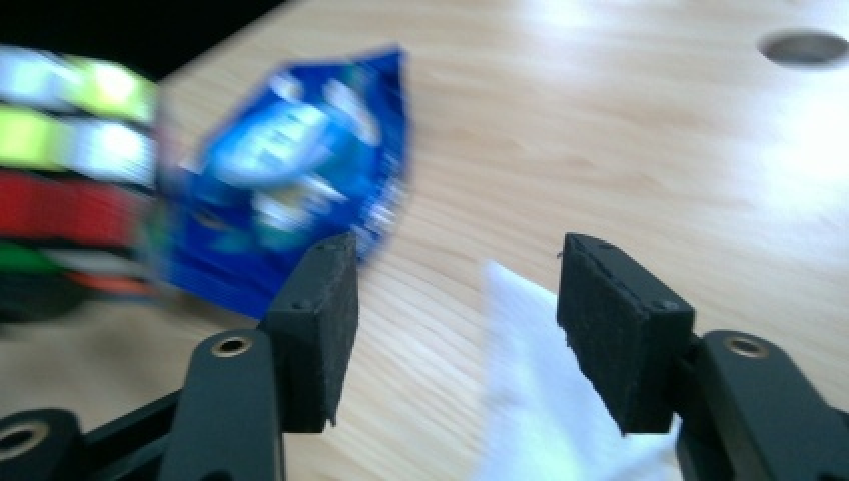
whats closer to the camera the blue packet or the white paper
white paper
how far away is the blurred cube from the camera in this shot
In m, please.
0.165
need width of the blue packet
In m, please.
0.198
